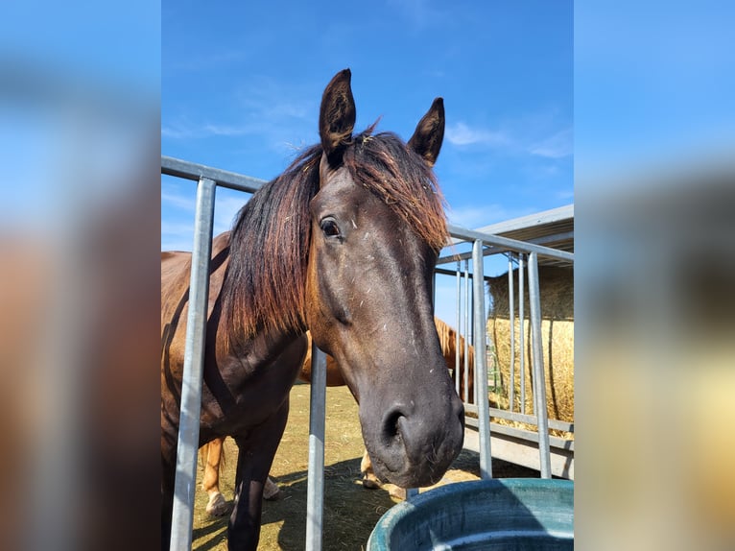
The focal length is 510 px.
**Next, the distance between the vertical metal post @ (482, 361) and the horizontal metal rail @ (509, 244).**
My estimate is 0.57 meters.

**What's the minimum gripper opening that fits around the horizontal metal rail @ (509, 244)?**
It's about 0.05 meters across.

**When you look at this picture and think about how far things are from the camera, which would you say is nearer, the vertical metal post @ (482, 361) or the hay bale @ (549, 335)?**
The vertical metal post is the nearer one.

